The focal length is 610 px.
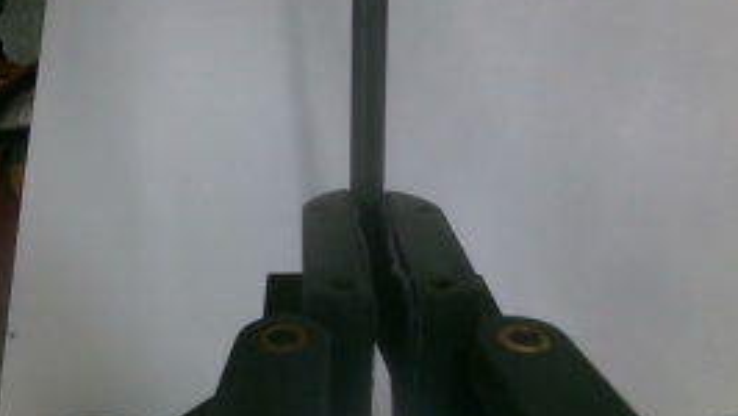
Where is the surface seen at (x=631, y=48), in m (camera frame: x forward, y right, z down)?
(0.203, 0.084, -0.052)

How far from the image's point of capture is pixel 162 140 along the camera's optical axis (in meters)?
0.206

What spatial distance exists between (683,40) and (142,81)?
0.184 metres

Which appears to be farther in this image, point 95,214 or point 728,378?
point 95,214

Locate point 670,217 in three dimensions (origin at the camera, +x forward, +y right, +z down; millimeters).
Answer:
(181, 86, 3)

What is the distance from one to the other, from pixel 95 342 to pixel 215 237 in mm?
49

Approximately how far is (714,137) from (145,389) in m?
0.186

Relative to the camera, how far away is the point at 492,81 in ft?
0.665

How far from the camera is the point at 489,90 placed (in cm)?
20.2

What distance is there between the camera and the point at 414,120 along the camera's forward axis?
20.0cm

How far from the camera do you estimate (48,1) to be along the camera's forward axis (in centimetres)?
23.4

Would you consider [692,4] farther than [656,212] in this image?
Yes

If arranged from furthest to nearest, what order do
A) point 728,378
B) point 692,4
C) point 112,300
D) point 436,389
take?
1. point 692,4
2. point 112,300
3. point 728,378
4. point 436,389

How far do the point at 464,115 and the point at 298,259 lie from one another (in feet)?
0.234

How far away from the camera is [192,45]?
220mm

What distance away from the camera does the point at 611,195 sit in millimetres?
185

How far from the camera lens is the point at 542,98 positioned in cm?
19.9

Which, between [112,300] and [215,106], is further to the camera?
[215,106]

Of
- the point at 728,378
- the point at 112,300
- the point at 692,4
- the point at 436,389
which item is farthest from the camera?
the point at 692,4

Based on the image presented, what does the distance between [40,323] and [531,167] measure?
6.42 inches

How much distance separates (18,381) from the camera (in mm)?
179

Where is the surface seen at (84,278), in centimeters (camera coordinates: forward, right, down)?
(18.9, -9.3, 2.3)

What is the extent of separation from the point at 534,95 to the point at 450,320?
0.473ft
